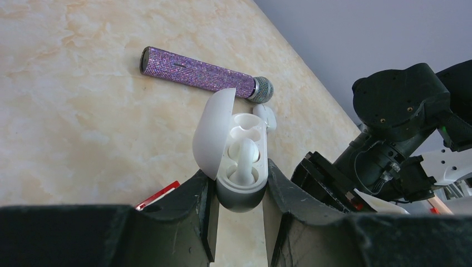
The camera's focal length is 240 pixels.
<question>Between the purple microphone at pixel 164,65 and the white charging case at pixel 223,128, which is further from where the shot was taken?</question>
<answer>The purple microphone.</answer>
